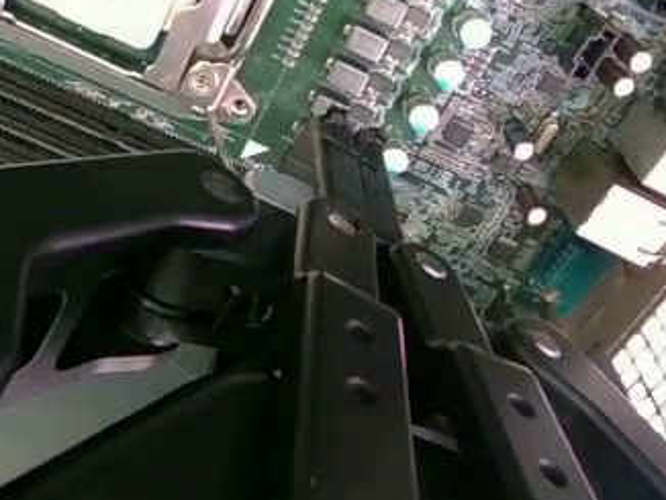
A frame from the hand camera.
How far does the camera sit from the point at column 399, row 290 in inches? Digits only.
4.7
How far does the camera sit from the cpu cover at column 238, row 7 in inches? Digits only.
8.0
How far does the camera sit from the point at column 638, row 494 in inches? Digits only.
4.1
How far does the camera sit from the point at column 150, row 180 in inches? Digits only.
4.1
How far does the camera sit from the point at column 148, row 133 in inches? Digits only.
8.9
